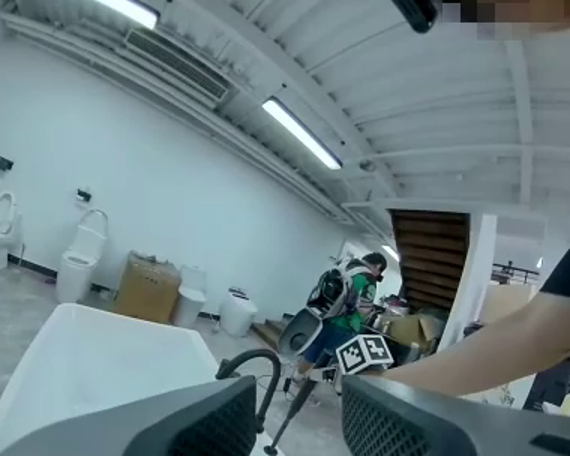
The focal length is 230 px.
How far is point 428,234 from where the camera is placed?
3342mm

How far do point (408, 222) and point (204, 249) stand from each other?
3289 millimetres

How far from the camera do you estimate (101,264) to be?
241.8 centimetres

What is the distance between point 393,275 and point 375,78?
4.714 metres

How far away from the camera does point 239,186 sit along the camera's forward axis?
3.527 meters

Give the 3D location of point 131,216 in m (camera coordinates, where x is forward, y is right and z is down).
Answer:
(2.644, -1.965, -0.201)

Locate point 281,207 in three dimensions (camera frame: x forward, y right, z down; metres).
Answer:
(4.008, -0.067, -0.360)

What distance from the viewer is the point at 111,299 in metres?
2.337

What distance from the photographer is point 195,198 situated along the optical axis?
314.1 cm

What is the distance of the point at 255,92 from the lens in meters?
2.563

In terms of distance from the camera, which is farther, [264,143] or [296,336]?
[264,143]

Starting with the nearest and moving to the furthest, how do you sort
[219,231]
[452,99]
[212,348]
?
[452,99] → [212,348] → [219,231]

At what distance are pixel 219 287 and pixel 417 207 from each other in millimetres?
3226

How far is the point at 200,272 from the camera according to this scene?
2.978 m

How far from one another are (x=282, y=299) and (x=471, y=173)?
3588 millimetres

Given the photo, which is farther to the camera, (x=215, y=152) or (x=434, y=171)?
(x=215, y=152)

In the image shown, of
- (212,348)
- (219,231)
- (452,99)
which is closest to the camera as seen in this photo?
(452,99)

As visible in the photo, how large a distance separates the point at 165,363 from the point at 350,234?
15.179 ft

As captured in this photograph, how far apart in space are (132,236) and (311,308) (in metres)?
2.438

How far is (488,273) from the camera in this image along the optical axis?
10.680 ft

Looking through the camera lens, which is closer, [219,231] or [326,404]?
[326,404]

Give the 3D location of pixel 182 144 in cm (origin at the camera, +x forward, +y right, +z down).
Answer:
(299.1, -140.8, -117.7)

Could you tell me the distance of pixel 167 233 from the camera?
9.594 feet
